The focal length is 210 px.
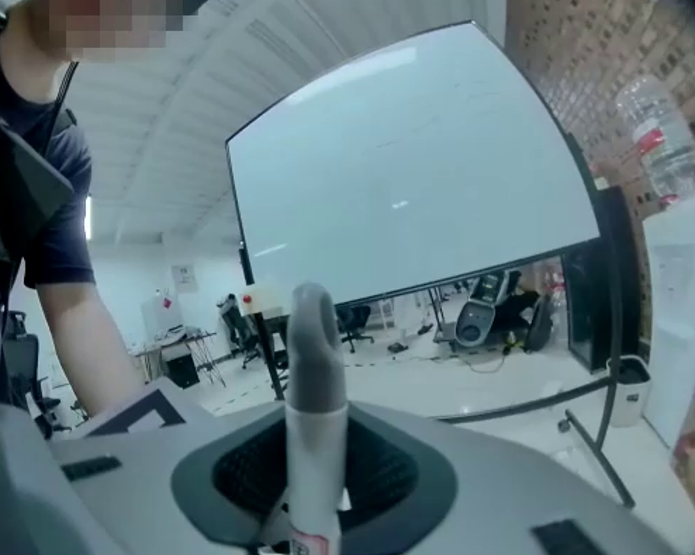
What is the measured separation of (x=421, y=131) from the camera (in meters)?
0.560

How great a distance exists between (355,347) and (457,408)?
5.963 feet

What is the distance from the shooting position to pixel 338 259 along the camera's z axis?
2.164 feet

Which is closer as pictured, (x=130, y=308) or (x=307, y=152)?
(x=307, y=152)

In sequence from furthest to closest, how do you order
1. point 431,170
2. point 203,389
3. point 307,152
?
1. point 203,389
2. point 307,152
3. point 431,170

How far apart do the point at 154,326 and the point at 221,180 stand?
256.8 cm

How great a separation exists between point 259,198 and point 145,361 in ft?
8.848

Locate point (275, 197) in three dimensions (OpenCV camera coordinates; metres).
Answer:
(-0.263, -0.302, 0.735)

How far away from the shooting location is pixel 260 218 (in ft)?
2.497

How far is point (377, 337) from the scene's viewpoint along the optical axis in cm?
301.7

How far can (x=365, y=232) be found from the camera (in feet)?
2.064

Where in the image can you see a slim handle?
(317, 405)

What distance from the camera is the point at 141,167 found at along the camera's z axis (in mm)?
1547

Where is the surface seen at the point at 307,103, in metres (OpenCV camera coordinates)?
(-0.133, -0.671, 0.679)

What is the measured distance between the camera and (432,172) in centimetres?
55.9

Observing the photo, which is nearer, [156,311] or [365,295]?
[365,295]

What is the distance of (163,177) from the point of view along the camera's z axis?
2.024 metres

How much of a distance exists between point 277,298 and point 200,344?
3454 mm
